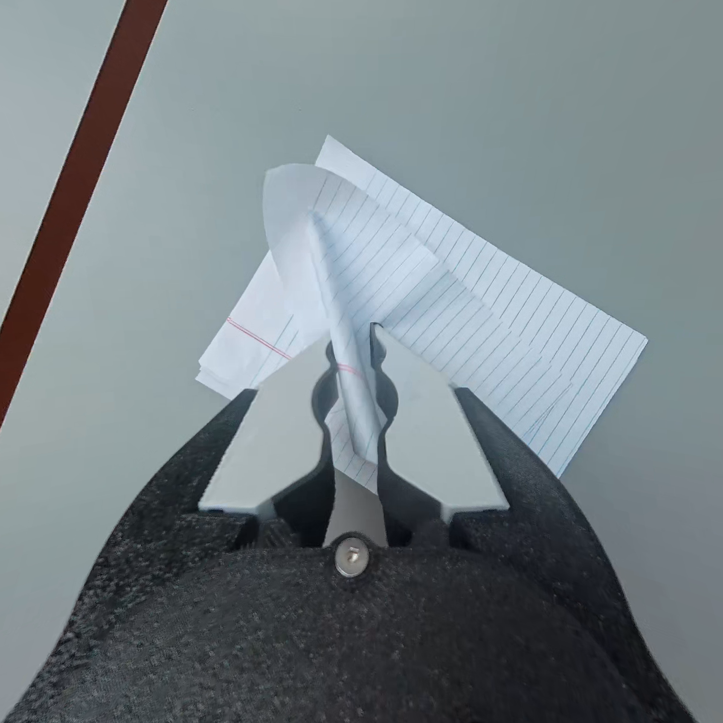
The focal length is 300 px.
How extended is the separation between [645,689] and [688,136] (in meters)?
0.22

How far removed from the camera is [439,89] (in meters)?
0.15

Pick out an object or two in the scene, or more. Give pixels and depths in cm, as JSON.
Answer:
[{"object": "grey table", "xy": [469, 98], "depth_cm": 15.2}]

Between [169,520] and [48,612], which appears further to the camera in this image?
[48,612]

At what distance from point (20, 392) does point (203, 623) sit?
0.20 m

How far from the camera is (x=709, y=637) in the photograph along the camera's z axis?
5.85 inches

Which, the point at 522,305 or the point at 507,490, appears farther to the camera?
the point at 522,305

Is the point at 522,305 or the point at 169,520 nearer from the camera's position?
the point at 169,520

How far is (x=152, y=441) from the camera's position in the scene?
0.16m

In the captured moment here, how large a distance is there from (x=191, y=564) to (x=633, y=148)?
237 mm

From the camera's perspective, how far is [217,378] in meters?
0.16

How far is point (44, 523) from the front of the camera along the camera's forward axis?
0.535ft

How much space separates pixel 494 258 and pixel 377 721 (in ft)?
0.54

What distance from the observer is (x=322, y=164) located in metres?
0.15

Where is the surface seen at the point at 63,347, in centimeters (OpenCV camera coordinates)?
(-15.9, -0.8, 16.2)

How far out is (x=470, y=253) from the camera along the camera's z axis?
0.501 feet

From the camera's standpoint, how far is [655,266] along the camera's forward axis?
0.15 meters

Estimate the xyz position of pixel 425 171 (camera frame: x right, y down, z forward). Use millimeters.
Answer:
(33, -96, 154)
